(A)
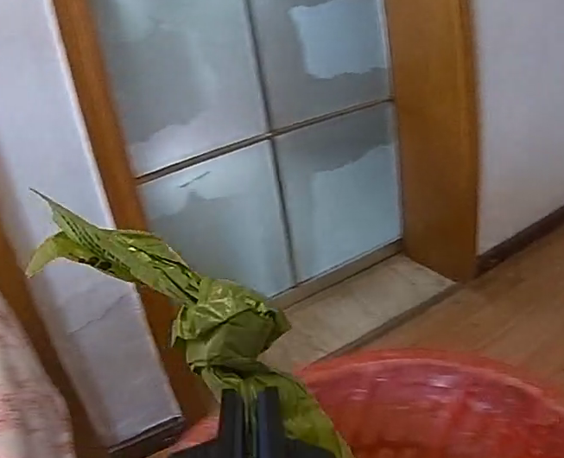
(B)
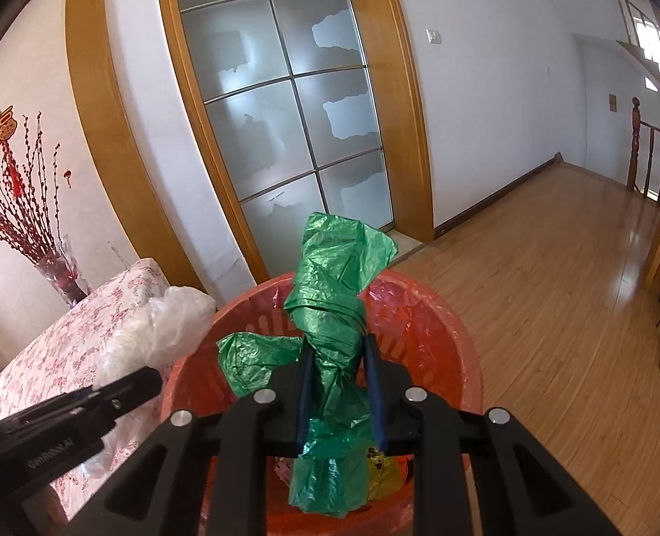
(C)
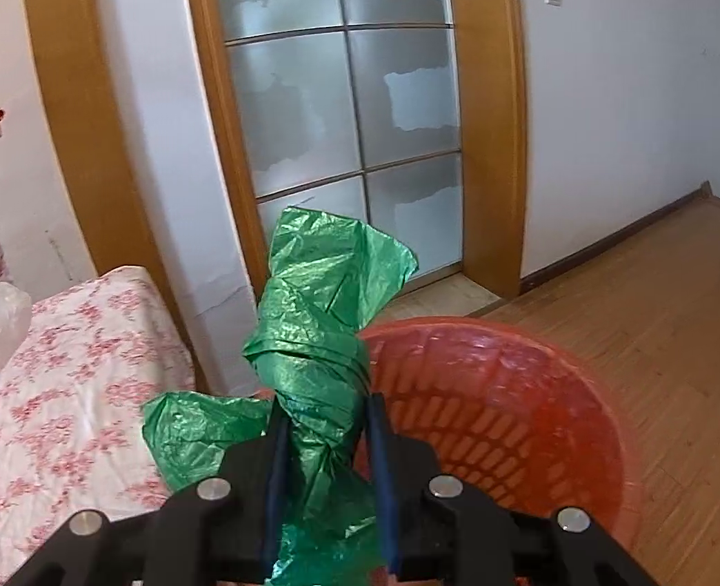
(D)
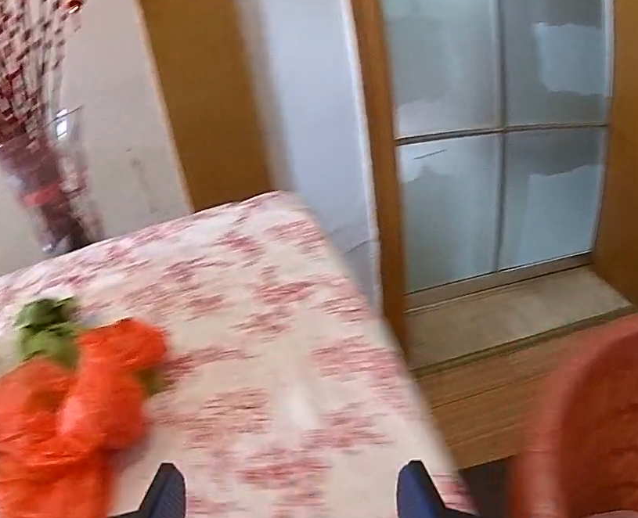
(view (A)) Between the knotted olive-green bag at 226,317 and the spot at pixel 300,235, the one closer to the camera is the knotted olive-green bag at 226,317.
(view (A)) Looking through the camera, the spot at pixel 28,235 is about 0.9 m away.
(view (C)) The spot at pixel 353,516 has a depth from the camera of 0.1 m.
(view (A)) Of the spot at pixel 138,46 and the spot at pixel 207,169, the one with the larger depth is the spot at pixel 207,169.
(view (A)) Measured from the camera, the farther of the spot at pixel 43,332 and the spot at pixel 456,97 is the spot at pixel 456,97.
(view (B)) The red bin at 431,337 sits 0.2 m from the camera.
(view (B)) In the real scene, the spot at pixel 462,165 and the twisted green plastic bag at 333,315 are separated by 1.7 m, point to point.
